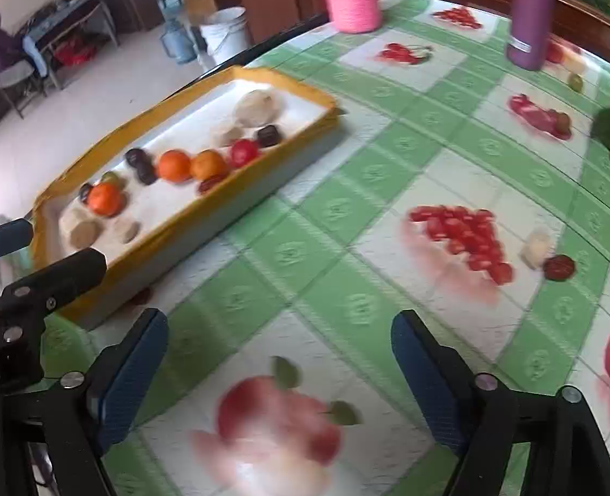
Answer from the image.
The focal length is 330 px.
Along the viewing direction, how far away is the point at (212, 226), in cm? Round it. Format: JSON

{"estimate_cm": 25}

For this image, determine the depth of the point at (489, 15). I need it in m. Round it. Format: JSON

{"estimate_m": 0.39}

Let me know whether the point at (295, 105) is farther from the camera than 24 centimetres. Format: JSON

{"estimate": true}

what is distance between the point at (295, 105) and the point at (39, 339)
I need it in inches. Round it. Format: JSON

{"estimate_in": 12}

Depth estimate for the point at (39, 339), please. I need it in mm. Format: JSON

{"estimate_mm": 82}

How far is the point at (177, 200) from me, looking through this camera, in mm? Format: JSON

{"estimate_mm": 291}

